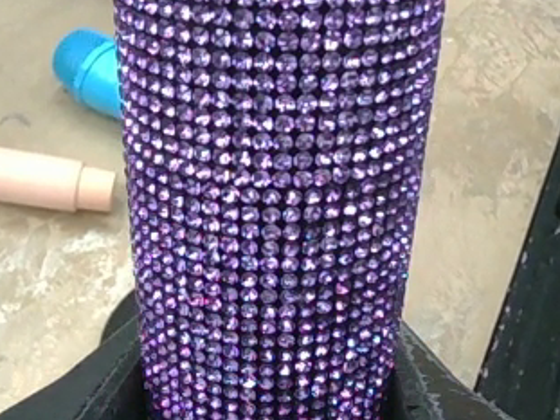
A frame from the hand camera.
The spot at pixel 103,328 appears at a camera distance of 43.1 centimetres.
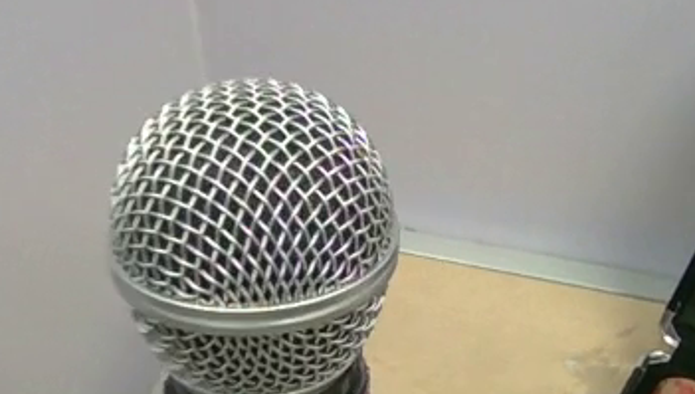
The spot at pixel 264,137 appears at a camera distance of 13.8 centimetres.
